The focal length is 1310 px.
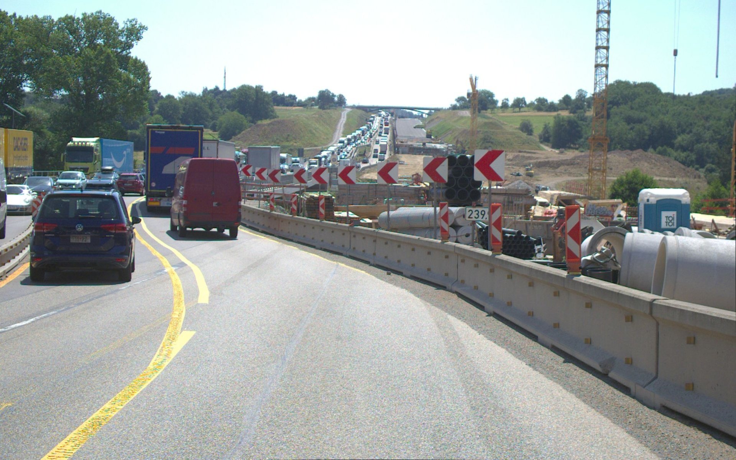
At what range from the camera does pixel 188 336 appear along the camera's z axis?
1473 cm

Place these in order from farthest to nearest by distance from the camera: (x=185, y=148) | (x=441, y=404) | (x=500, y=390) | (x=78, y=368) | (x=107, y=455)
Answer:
(x=185, y=148)
(x=78, y=368)
(x=500, y=390)
(x=441, y=404)
(x=107, y=455)

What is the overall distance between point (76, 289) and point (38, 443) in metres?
13.7

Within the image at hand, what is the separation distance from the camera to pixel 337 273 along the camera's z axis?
27.0m

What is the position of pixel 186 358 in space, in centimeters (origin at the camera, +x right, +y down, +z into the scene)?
(-173, 128, 1269)

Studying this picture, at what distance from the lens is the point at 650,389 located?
10.1 metres

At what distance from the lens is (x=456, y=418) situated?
31.0ft

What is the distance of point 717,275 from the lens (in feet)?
52.1

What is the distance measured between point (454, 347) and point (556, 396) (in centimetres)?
354

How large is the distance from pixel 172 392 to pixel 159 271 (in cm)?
1567

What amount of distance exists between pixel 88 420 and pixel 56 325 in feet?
22.2

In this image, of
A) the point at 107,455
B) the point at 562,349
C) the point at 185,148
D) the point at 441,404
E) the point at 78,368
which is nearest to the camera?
the point at 107,455

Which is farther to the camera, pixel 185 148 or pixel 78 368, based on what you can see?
pixel 185 148

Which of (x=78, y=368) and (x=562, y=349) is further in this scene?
(x=562, y=349)

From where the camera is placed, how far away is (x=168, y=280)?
23999mm

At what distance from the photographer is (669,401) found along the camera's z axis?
31.4ft

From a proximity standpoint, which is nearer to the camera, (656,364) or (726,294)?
(656,364)

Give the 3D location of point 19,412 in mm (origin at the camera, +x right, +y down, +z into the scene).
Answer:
(-2471, 1330, 9387)

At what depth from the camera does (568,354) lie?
43.9 ft

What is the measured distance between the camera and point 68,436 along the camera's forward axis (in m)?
8.45

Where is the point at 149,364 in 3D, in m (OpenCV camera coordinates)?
(-2.01, 1.29, 12.19)

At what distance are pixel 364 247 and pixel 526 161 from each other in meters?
12.0

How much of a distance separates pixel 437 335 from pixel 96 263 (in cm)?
869
